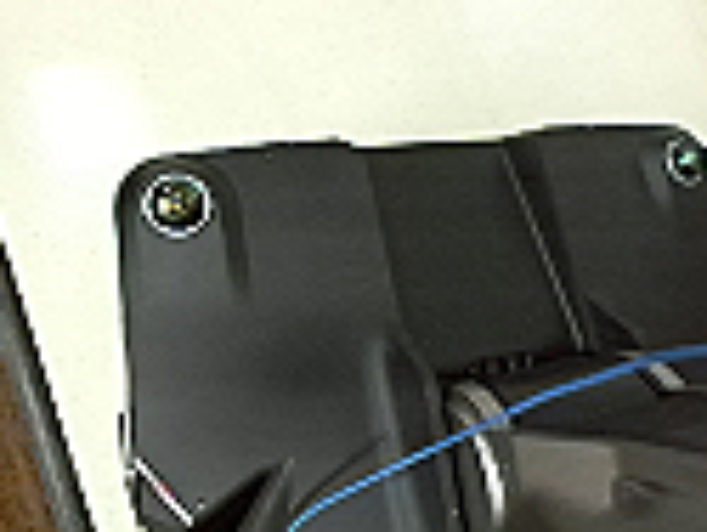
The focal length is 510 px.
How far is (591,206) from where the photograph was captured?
1.741 ft

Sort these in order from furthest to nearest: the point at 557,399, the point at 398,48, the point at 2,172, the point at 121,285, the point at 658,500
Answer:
the point at 398,48 > the point at 2,172 > the point at 121,285 > the point at 557,399 > the point at 658,500

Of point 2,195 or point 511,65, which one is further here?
point 511,65

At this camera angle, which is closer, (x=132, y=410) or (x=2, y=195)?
(x=132, y=410)

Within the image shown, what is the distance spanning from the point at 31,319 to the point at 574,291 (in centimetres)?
62.5

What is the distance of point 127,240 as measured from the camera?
0.419 metres

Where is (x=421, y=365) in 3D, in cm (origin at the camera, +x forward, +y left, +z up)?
(39.7, -5.3, -7.7)

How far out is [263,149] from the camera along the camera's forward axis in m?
0.454

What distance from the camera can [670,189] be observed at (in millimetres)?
557

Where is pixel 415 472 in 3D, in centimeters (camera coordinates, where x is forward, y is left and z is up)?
(37.5, -4.6, -15.1)

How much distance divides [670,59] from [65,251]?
106.3 cm

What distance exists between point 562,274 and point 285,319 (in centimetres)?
28.8

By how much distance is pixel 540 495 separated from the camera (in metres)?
0.304

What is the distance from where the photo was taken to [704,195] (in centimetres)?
56.4

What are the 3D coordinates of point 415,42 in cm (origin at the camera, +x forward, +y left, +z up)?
(83.6, -10.2, 36.5)

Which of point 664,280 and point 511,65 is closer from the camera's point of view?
point 664,280

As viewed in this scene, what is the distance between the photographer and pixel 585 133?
55.1 cm

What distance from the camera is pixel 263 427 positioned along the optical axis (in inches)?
15.54

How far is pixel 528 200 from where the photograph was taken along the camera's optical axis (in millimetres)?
542

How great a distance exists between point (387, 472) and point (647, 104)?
87.2 centimetres

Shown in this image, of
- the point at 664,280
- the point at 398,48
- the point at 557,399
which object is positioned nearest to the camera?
the point at 557,399

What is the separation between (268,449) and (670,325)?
0.416 m

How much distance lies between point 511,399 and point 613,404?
0.204ft
